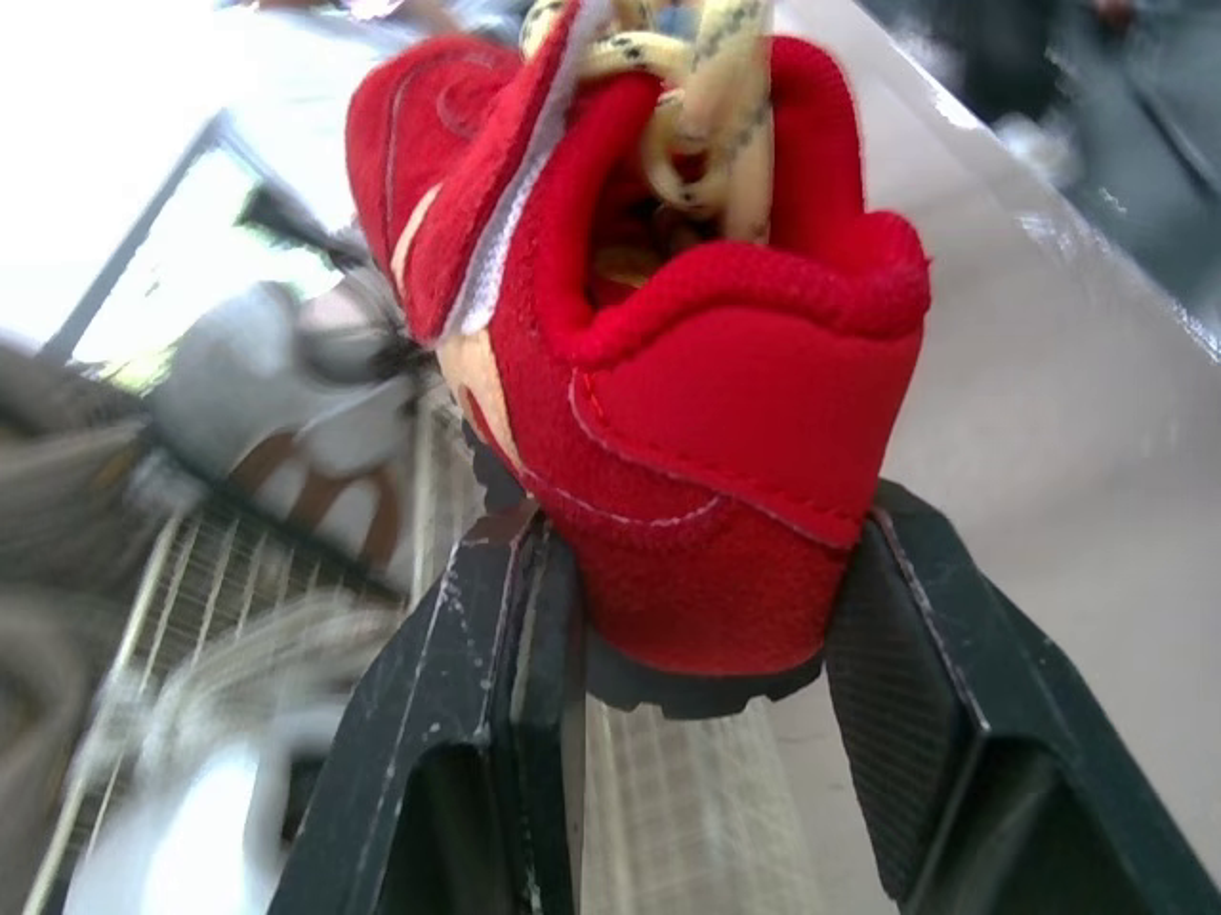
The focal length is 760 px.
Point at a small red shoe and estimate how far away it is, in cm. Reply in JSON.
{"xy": [697, 418], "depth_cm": 6.7}
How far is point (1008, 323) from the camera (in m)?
0.35
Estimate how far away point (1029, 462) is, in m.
0.31
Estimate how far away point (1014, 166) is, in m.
0.41
